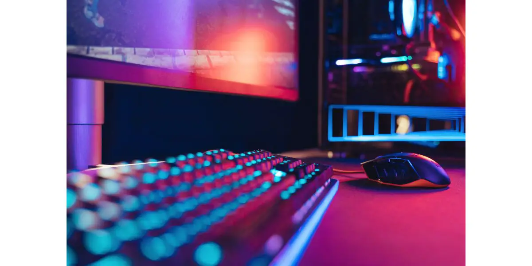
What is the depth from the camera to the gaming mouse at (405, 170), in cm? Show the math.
Opposite edges: (363, 168), (445, 170)
Actual size parallel to the image plane ≈ 14.7 cm
Size in pixels = √((445 - 363)² + (170 - 168)²) = 82 px
Focal length ≈ 330 px
Depth = focal length · actual size / size in pixels = 330 · 14.7 / 82 = 59.2 cm
